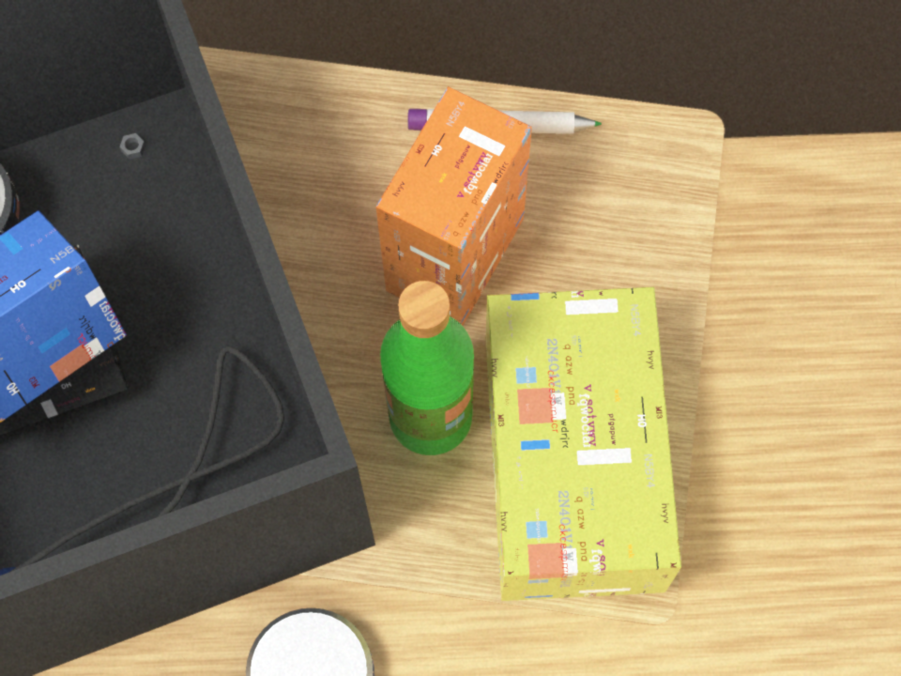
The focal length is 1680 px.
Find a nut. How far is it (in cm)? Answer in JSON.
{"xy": [129, 140], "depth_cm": 127.0}
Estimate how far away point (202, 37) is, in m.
1.787
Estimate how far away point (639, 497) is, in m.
1.092
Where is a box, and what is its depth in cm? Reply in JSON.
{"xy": [580, 444], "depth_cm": 110.4}
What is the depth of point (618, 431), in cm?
110.7
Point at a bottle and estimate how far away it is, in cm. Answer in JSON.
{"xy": [428, 373], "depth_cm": 104.5}
